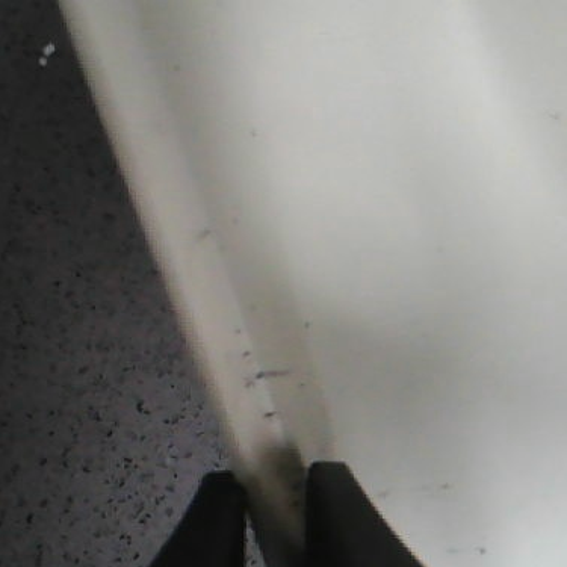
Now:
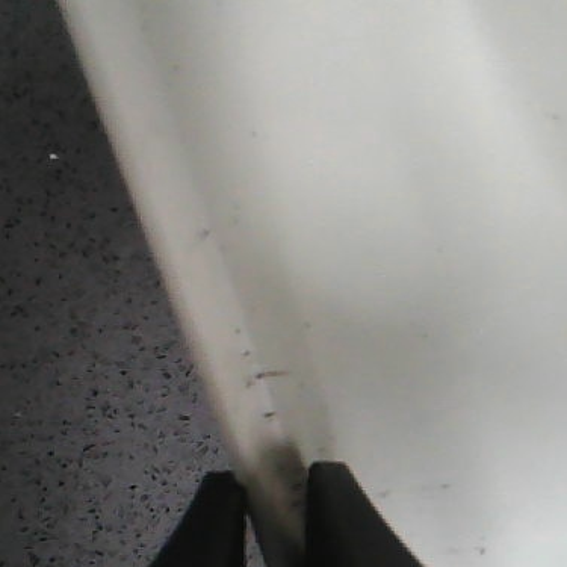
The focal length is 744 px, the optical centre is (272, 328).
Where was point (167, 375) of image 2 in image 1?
[92, 177]
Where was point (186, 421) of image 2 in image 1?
[112, 222]
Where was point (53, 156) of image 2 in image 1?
out of view
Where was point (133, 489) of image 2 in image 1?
[58, 287]
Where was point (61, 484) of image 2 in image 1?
out of view
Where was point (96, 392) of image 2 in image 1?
[20, 190]
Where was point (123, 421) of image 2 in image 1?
[47, 219]
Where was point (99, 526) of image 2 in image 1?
[22, 322]
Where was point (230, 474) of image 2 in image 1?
on the gripper
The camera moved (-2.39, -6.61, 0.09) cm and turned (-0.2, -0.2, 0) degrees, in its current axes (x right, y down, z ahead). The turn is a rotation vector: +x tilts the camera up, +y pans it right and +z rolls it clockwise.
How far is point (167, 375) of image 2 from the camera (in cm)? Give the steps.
Match in image 1: (92, 177)
Lens distortion: small
Corrected for the turn = (92, 177) rotated by (0.2, 0.2, 0) degrees = (95, 174)
Parallax in y = 174 - 375 = -201 px
Pixels from centre = 174 - 328 = -154 px
Depth = (focal length * move down - pixels from centre * move ahead) / parallax = (744 * (-6.61) - (-154) * 0.09) / (-201) = (-4917.84 - (-13.86)) / (-201) = -4903.98 / (-201) = 24.4 cm
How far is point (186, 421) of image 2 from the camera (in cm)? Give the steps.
Match in image 1: (112, 222)
Lens distortion: small
Corrected for the turn = (112, 222) rotated by (0.2, 0.2, 0) degrees = (115, 219)
Parallax in y = 219 - 421 = -202 px
Pixels from centre = 219 - 328 = -109 px
Depth = (focal length * move down - pixels from centre * move ahead) / parallax = (744 * (-6.61) - (-109) * 0.09) / (-202) = (-4917.84 - (-9.81)) / (-202) = -4908.03 / (-202) = 24.3 cm
